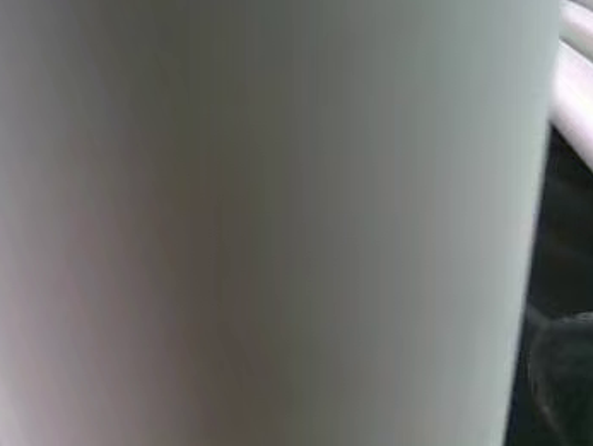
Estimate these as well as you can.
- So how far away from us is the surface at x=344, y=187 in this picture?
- Roughly 45 millimeters
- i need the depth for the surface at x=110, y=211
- Roughly 44 millimeters
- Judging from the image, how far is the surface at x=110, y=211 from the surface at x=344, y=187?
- Roughly 15 millimeters
